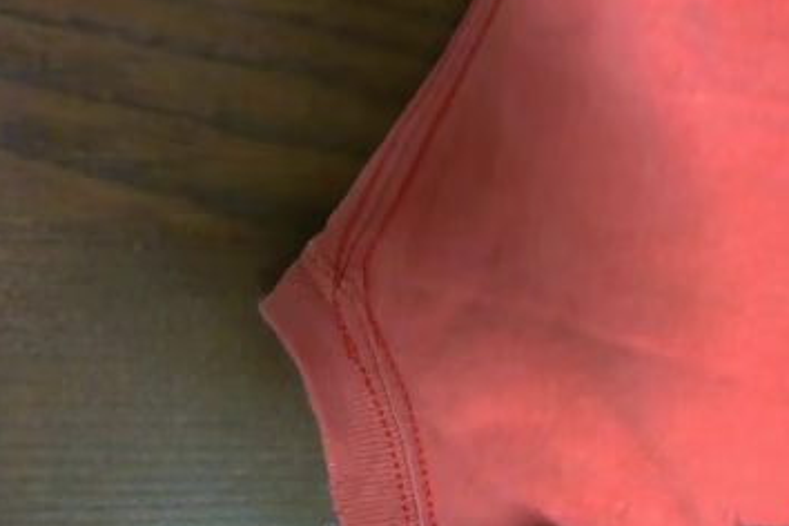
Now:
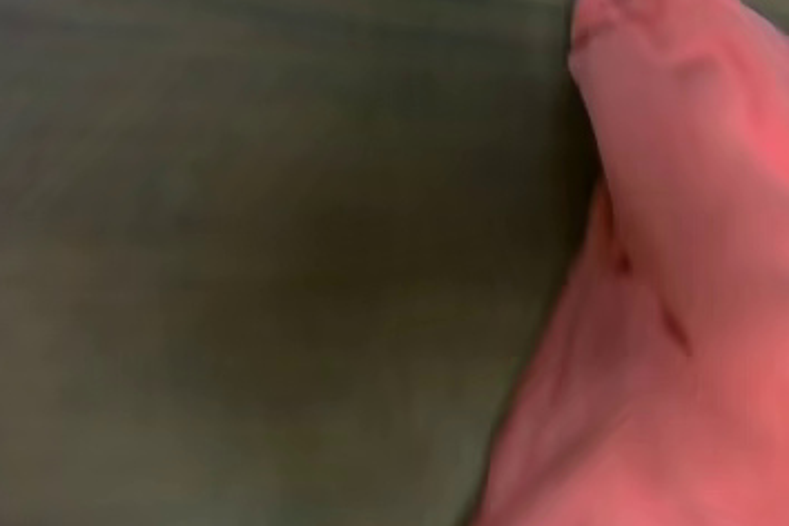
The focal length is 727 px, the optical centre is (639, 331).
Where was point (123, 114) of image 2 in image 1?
out of view
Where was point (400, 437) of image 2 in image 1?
out of view
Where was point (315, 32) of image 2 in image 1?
out of view
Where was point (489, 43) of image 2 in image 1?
out of view
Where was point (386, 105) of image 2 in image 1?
out of view
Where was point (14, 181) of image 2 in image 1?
out of view
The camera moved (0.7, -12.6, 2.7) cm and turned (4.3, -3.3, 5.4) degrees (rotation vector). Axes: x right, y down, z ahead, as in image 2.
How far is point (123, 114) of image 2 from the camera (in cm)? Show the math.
Same point in image 1: out of view, so can't triangulate
Estimated depth ≈ 16.1 cm
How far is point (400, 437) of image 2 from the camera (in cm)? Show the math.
Same point in image 1: out of view, so can't triangulate
Estimated depth ≈ 16.9 cm
